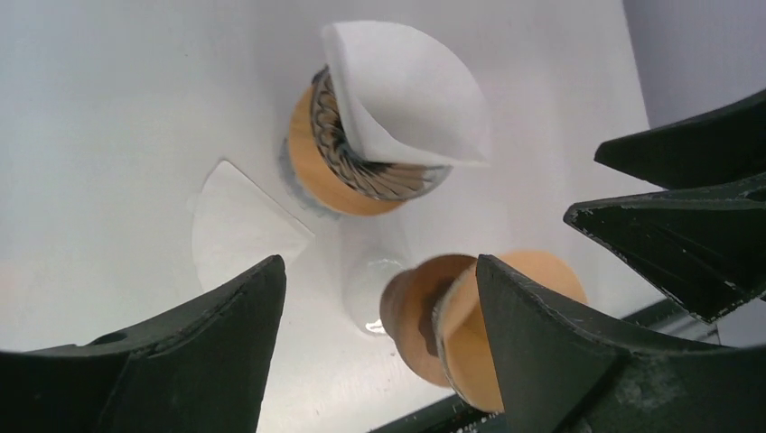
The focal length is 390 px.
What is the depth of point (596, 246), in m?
0.557
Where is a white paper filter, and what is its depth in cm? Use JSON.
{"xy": [413, 108], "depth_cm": 28.2}
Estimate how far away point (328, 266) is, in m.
0.406
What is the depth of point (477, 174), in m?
0.488
